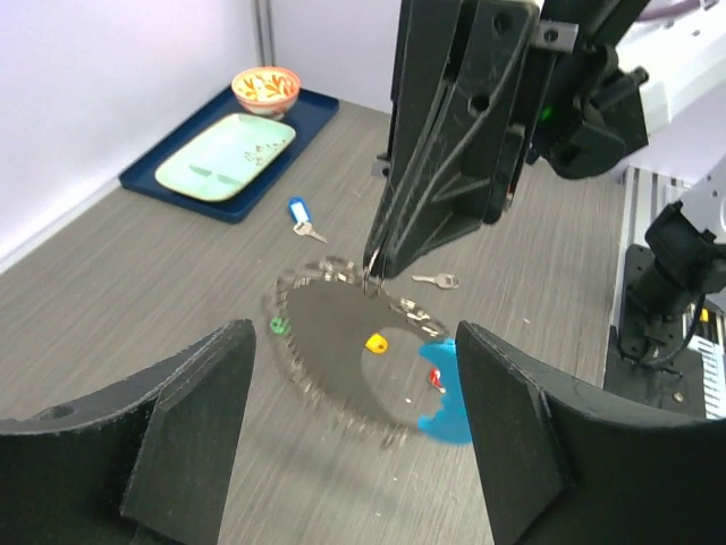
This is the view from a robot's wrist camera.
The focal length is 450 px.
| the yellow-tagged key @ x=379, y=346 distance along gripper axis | 177 millimetres. |
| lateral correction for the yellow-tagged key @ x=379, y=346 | Right. |
